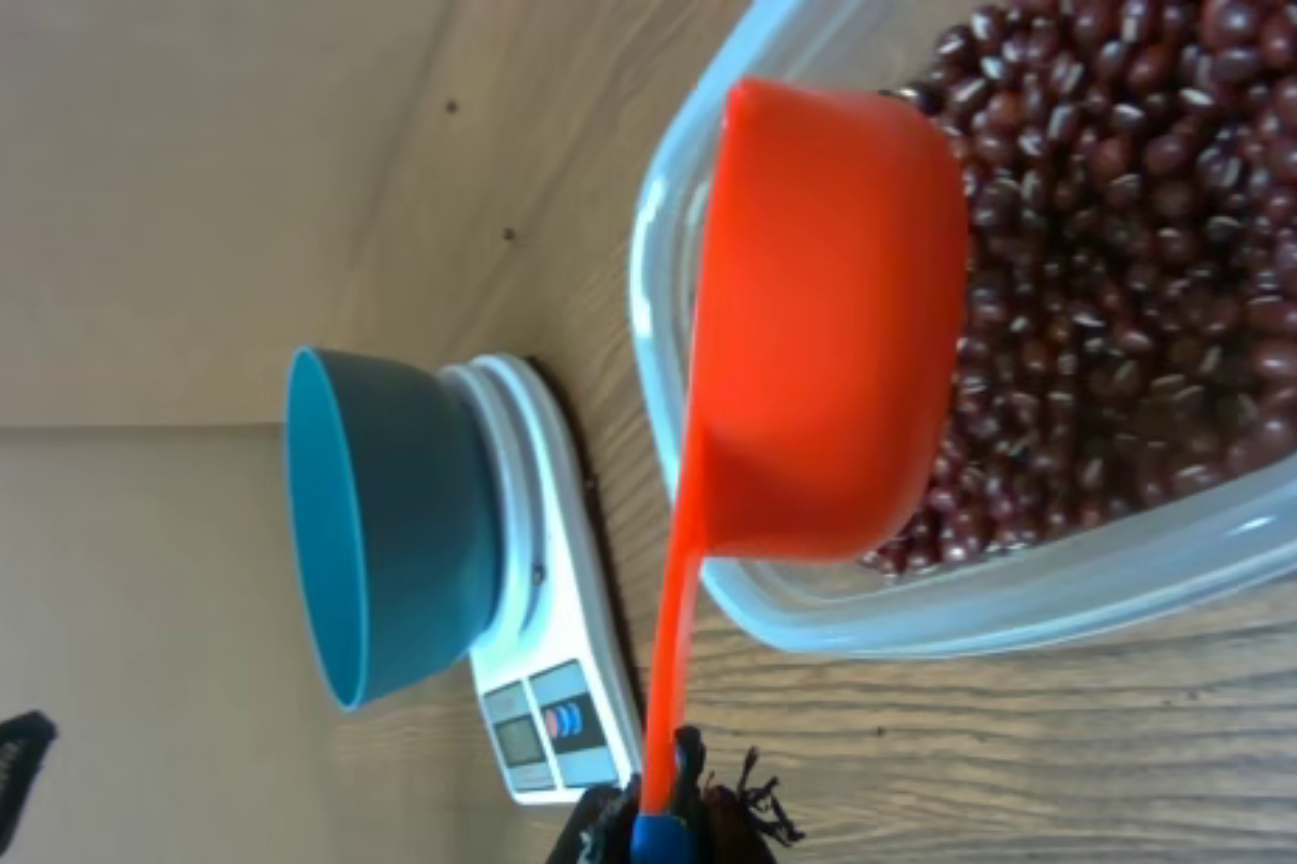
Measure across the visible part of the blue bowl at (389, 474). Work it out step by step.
Real size ≈ 13.8 cm
Edge pixels: (376, 358), (414, 679)
Apparent size = √((414 - 376)² + (679 - 358)²) = 323 px
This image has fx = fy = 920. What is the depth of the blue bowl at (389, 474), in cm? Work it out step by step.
Distance = focal length × real size / apparent size = 920 × 13.8 / 323 = 39.3 cm
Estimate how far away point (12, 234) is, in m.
0.644
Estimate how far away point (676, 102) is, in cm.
32.8
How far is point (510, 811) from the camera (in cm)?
54.3
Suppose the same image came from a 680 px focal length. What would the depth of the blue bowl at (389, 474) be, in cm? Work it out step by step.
Distance = focal length × real size / apparent size = 680 × 13.8 / 323 = 29.1 cm
